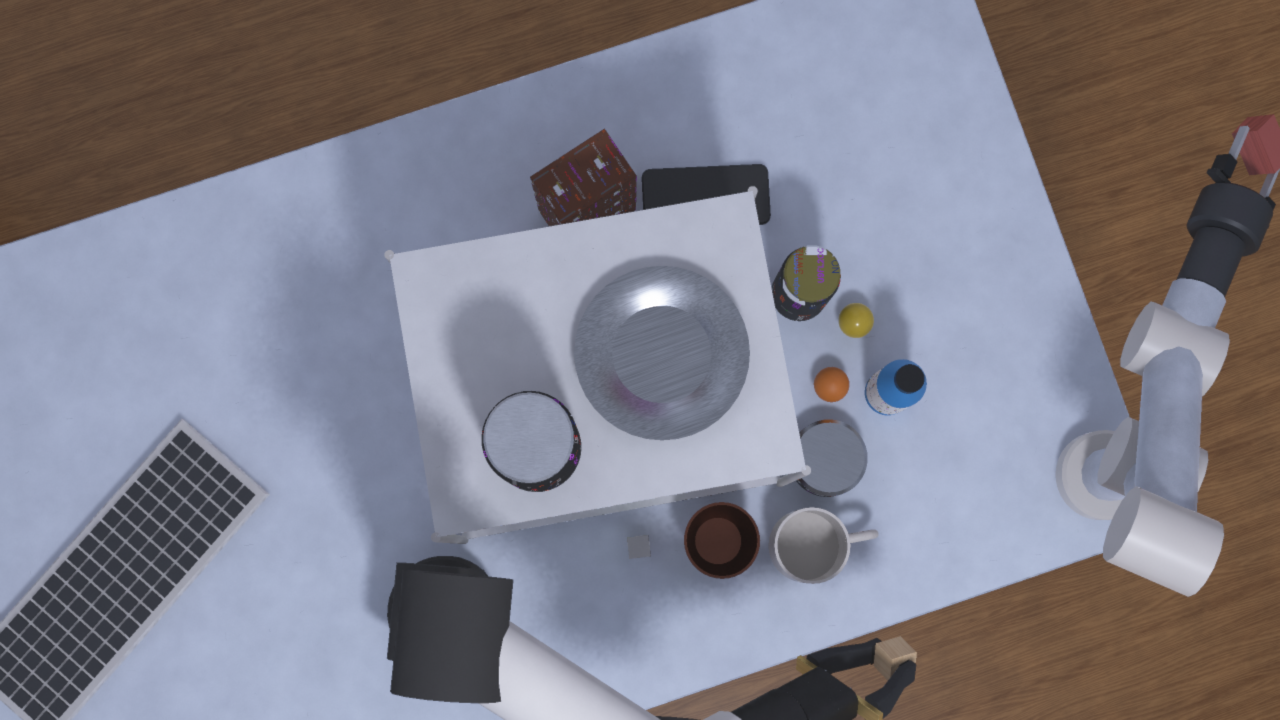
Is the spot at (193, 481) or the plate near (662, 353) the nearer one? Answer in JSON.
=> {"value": "plate near (662, 353)"}
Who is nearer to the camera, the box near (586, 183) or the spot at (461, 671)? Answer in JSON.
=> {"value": "spot at (461, 671)"}
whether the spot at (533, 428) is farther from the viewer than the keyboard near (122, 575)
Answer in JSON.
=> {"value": false}
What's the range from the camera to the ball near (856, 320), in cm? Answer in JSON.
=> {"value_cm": 183}
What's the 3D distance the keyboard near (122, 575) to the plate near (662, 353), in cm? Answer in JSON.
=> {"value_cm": 68}
